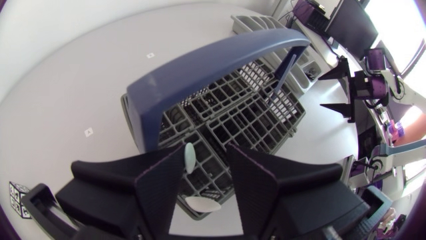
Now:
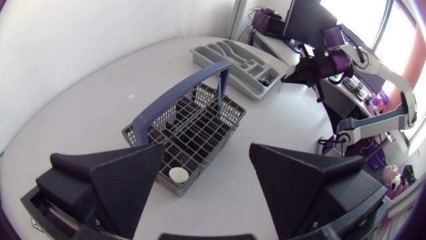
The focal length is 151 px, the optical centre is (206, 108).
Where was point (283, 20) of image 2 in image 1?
[327, 16]
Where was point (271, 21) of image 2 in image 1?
[314, 13]
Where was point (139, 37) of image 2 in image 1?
out of view
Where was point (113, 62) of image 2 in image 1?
[135, 14]
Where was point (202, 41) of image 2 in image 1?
[243, 12]
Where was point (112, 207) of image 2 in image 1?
on the gripper
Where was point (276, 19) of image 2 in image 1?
[320, 13]
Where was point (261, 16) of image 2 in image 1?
[304, 5]
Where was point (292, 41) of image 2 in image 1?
[330, 39]
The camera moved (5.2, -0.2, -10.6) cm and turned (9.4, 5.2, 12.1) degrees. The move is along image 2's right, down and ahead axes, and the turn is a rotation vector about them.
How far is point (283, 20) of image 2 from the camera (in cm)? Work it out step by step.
Same point in image 1: (327, 16)
Lens distortion: too large to triangulate
Depth by eye ≈ 112.4 cm
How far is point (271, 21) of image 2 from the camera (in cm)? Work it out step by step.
Same point in image 1: (314, 13)
Lens distortion: too large to triangulate
Depth by eye ≈ 109.3 cm
